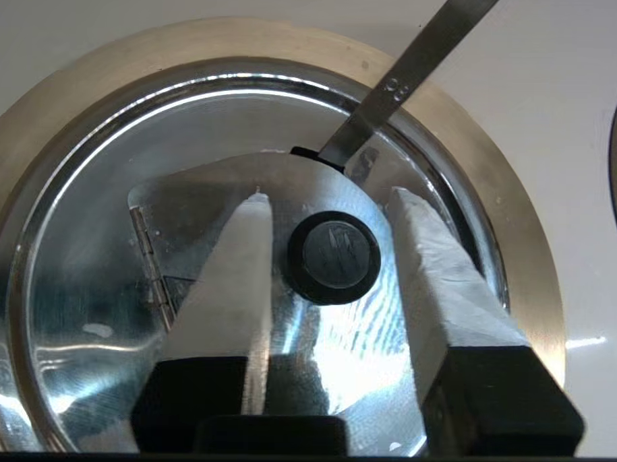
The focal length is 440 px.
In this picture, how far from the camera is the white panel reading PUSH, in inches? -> can't see any white panel reading PUSH
Do you have the black knob in sight? Write 1 for yes and 0 for no. -> 1
Distance, the surface at (183, 28) to the surface at (307, 23), in inches? -> 2.9 inches
